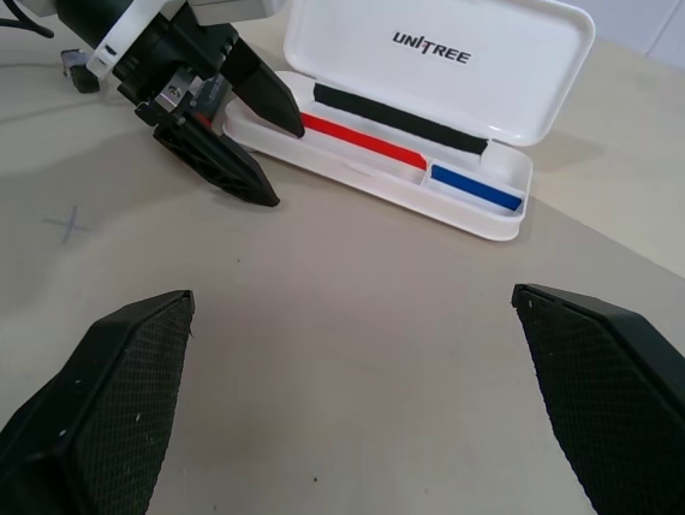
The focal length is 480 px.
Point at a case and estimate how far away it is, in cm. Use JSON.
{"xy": [481, 58], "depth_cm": 30.8}
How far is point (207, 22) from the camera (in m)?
0.231
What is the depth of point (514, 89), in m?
0.311
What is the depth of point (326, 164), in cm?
29.4
